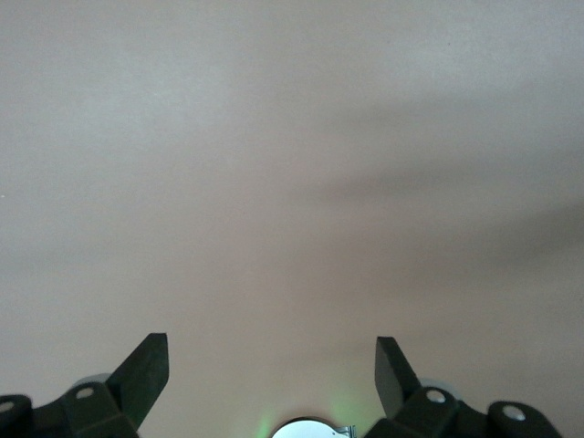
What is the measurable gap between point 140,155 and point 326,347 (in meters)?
0.458

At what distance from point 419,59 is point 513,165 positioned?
229 mm

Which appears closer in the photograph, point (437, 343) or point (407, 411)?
point (407, 411)

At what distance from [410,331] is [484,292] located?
0.151 metres

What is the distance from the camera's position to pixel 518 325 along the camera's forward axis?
2.168ft

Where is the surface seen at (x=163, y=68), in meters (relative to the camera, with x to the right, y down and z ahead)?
(-0.183, -0.216, 0.492)

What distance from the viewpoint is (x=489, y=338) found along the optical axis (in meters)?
0.667

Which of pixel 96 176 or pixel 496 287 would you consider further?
pixel 496 287

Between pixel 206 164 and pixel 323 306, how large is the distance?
12.30 inches

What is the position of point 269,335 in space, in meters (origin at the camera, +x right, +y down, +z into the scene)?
(-0.046, 0.204, 0.641)

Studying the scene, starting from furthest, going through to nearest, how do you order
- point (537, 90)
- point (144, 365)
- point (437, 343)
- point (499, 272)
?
point (437, 343), point (499, 272), point (537, 90), point (144, 365)

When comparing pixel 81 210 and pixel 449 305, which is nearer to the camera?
pixel 81 210

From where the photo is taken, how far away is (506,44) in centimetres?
50.2

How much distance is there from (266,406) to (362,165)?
50.1 centimetres

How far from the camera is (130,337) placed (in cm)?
62.9

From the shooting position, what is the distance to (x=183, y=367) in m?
0.654

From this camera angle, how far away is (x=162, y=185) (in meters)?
0.544

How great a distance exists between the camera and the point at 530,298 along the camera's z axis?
64.3 centimetres

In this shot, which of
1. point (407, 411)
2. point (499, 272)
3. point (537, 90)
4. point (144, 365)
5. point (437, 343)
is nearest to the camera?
point (407, 411)

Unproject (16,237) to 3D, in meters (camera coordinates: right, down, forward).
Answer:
(-0.444, 0.024, 0.560)

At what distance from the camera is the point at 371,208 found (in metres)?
0.572

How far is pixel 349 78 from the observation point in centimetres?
50.7

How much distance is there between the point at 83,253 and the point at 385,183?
1.645 ft
